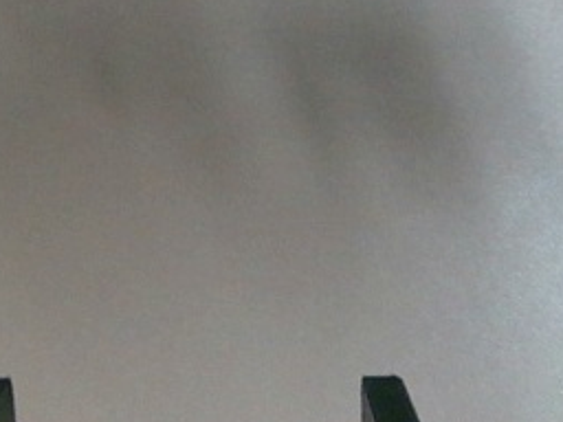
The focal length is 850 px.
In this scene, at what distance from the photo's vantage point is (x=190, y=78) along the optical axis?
1.018 feet

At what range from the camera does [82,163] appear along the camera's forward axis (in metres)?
0.323

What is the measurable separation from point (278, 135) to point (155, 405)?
112 mm

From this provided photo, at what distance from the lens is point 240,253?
0.315 m

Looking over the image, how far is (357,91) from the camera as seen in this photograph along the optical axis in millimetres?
299

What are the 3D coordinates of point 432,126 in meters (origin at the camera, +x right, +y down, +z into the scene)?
(0.052, -0.030, 0.295)

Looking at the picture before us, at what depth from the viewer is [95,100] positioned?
0.319m

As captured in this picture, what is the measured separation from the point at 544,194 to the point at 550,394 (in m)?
0.068

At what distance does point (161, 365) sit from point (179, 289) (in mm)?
30

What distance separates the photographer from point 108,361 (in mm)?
331

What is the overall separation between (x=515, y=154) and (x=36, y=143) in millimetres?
177

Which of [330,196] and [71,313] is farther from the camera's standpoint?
[71,313]

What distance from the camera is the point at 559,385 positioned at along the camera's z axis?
11.77 inches

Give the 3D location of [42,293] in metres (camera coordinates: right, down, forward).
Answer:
(-0.093, 0.031, 0.333)

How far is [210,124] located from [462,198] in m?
0.094

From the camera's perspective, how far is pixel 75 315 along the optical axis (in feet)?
1.086

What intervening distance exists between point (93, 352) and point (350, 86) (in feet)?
0.462

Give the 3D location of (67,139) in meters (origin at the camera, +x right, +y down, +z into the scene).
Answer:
(-0.082, -0.028, 0.323)

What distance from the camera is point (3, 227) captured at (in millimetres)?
333
